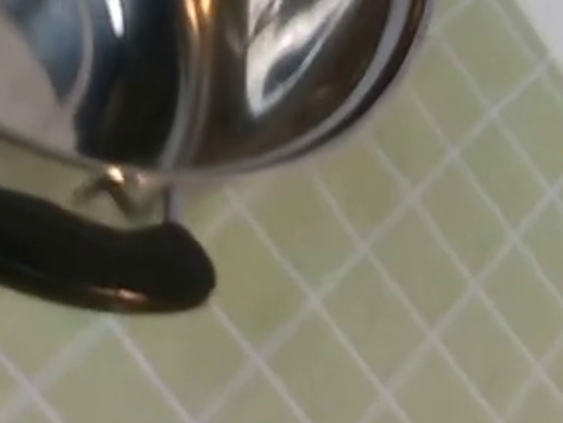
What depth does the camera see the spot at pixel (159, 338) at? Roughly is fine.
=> 43 centimetres.
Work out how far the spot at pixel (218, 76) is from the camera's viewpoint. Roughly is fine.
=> 47 centimetres.
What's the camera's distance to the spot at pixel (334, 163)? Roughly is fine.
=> 51 centimetres.
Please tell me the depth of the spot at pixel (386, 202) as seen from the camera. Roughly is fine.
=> 52 centimetres.
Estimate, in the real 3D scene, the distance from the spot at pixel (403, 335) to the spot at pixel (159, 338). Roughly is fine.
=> 12 centimetres.
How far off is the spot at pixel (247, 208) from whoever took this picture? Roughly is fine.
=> 48 centimetres.
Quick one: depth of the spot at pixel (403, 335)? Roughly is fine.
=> 50 centimetres.
